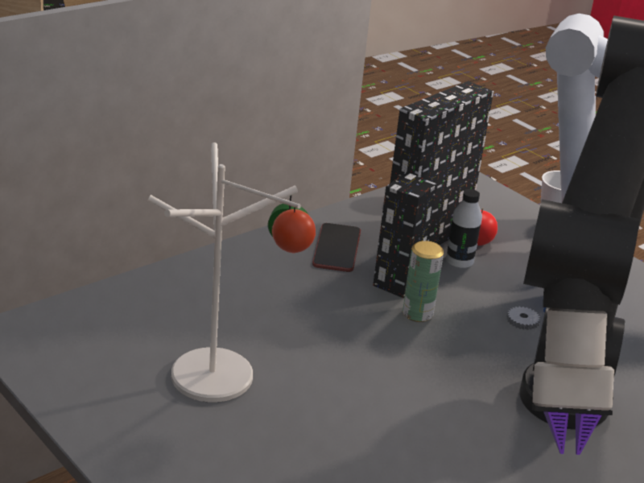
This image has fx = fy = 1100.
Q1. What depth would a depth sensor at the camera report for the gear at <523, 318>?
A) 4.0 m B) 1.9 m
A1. B) 1.9 m

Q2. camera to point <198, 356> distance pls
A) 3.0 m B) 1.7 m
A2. B) 1.7 m

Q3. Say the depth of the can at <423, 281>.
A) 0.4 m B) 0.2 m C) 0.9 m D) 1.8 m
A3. D) 1.8 m

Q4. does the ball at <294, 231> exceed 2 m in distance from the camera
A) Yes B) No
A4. B) No

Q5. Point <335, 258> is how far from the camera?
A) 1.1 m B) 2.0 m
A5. B) 2.0 m

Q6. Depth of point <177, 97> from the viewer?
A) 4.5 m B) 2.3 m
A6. B) 2.3 m

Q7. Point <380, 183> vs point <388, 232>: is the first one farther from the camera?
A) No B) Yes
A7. B) Yes

